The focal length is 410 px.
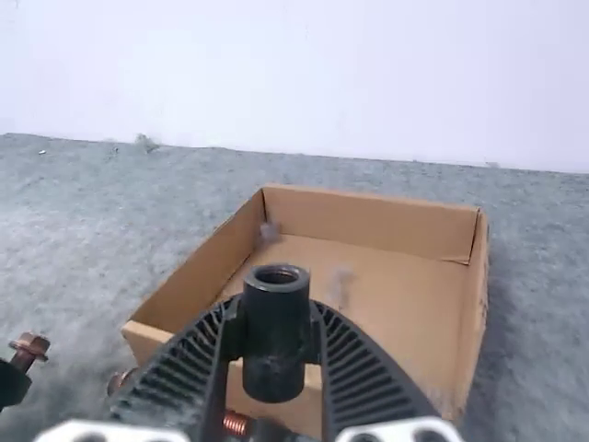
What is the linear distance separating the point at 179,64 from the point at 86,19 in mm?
120

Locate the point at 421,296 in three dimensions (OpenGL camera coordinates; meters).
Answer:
(0.072, -0.045, -0.252)

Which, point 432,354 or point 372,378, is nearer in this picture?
point 372,378

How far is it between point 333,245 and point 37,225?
10.67 inches

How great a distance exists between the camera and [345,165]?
0.413 meters

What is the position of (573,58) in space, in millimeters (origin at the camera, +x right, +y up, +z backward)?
(209, 126, -321)

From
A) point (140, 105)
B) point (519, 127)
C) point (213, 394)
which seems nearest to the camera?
point (213, 394)

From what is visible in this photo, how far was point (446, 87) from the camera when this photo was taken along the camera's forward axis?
36.3 centimetres

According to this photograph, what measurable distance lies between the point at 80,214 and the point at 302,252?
22.2cm

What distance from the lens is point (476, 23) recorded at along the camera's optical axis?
0.330m

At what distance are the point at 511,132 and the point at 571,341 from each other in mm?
209

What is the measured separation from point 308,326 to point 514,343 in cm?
15.4

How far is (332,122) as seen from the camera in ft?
1.367

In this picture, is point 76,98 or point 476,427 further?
point 76,98

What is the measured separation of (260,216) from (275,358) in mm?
201

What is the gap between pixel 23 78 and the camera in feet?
1.751

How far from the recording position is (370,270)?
27.6 centimetres

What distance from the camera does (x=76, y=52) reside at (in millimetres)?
481

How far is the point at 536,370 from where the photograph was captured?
20.2 centimetres

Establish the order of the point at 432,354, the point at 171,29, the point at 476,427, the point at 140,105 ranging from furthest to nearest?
the point at 140,105 → the point at 171,29 → the point at 432,354 → the point at 476,427

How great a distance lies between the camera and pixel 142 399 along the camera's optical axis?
0.079 m

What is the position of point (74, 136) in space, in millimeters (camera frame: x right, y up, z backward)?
(-308, 113, -558)

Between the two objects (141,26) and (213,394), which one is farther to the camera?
(141,26)
